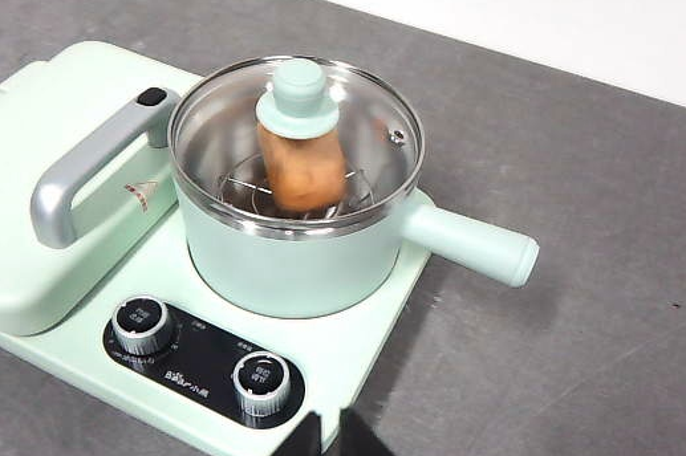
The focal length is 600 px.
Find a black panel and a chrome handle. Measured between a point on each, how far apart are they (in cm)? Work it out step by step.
Black panel: at (205, 362), depth ≈ 36.7 cm
Chrome handle: at (78, 183), depth ≈ 36.2 cm
Offset across the image ≈ 13.2 cm
Depth offset = 36.7 − 36.2 = 0.5 cm
Straight-line distance = √(offset across the image² + depth offset²) = √(13.2² + 0.5²) = 13.2 cm
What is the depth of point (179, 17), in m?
0.71
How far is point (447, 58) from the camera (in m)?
0.69
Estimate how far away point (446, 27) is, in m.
0.72
